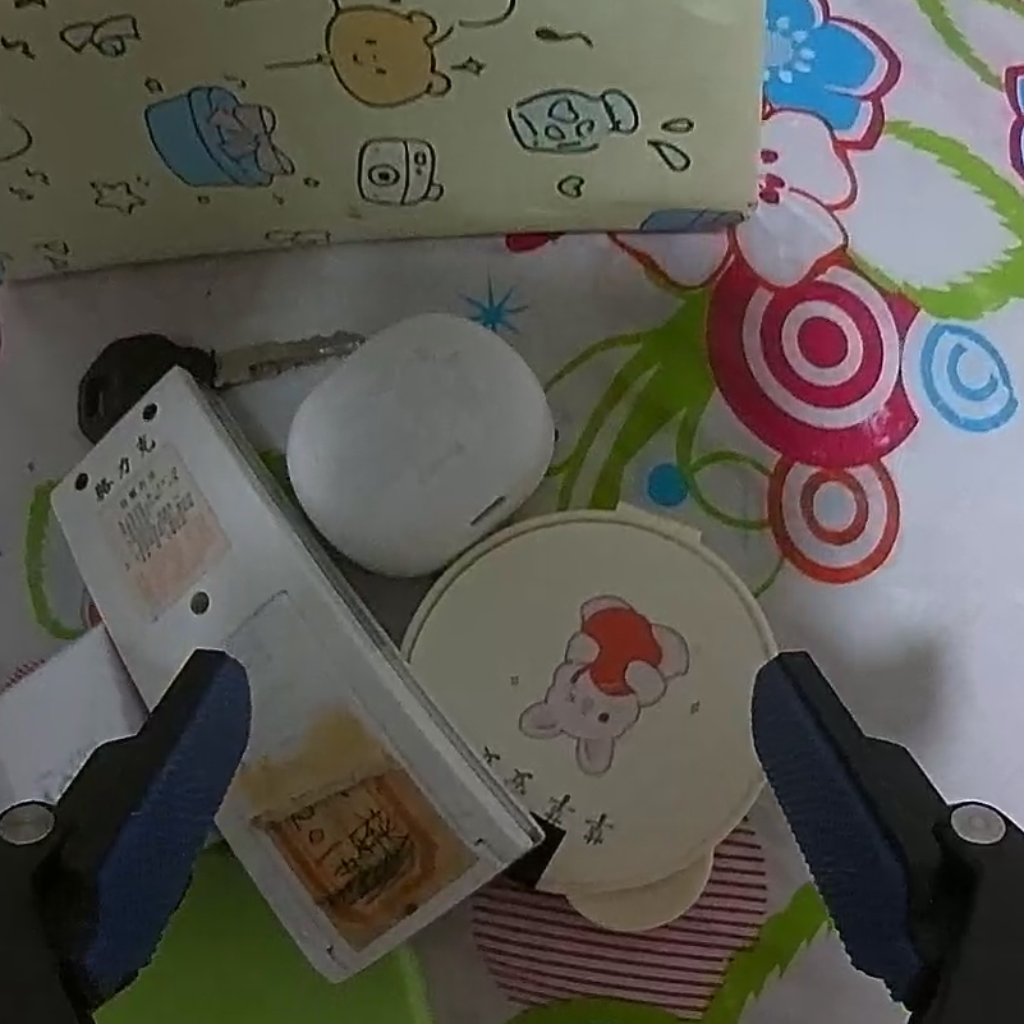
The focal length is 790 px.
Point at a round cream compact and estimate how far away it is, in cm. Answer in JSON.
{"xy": [581, 679], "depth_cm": 14.3}
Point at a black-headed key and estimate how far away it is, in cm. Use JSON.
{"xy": [120, 379], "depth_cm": 18.0}
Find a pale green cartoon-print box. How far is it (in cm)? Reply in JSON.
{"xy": [301, 91], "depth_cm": 12.9}
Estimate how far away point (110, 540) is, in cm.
14.9
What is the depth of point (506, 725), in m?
0.141
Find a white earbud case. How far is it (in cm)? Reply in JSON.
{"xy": [422, 458], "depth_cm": 15.1}
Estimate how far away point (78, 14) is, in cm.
10.6
